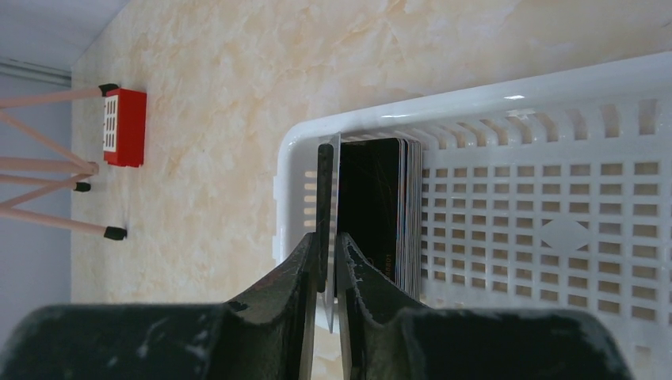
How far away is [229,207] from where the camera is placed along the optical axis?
31.2 cm

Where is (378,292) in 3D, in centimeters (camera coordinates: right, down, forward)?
(1.0, 2.5, 8.4)

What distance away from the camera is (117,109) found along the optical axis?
1.423 feet

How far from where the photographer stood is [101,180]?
1.975 ft

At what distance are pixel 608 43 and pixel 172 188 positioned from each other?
40.1 centimetres

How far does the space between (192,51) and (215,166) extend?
136mm

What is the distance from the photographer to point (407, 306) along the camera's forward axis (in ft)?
0.248

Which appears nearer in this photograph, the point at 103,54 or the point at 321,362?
the point at 321,362

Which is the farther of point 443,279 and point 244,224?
point 244,224

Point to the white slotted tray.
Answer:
[507,142]

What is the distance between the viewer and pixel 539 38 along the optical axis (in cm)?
14.6

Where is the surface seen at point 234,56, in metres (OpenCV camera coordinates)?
(-0.091, -0.122, 0.307)

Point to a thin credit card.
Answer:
[326,178]

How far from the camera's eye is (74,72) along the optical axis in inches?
29.46

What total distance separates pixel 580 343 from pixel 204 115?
36.1 cm

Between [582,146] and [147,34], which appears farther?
[147,34]

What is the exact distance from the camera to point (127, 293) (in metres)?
0.503

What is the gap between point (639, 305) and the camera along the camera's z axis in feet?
0.398

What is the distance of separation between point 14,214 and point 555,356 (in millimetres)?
591
